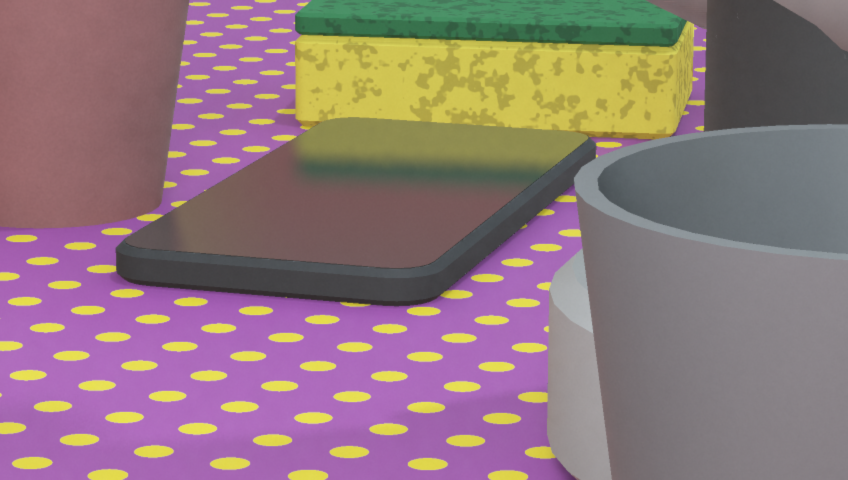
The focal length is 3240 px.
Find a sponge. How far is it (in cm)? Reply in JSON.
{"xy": [496, 64], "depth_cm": 84.9}
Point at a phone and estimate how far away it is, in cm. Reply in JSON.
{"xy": [359, 212], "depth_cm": 72.9}
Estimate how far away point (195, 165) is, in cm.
81.5
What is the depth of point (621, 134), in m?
0.848
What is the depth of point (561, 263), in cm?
71.8
